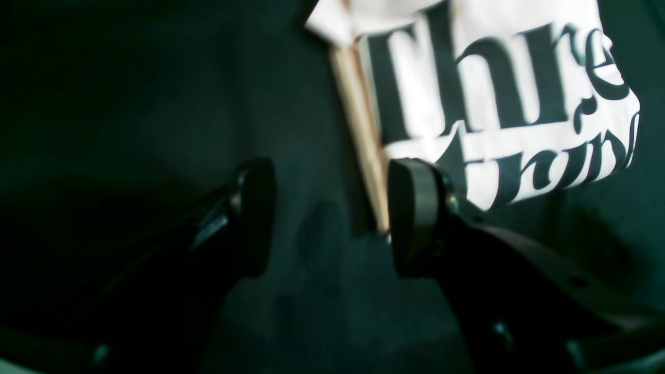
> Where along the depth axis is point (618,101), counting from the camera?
approx. 180 millimetres
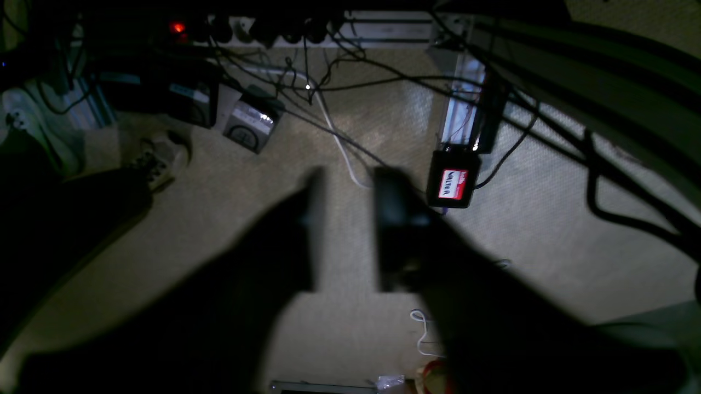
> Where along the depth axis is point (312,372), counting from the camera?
approx. 1195 millimetres
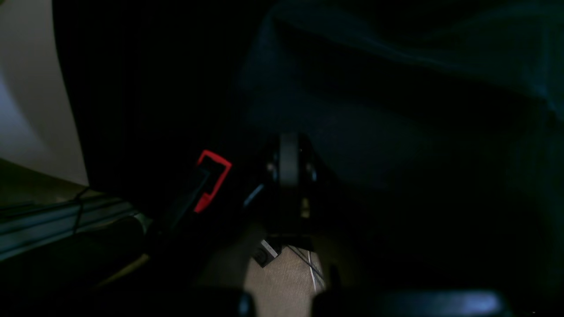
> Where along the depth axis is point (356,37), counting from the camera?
approx. 209 millimetres
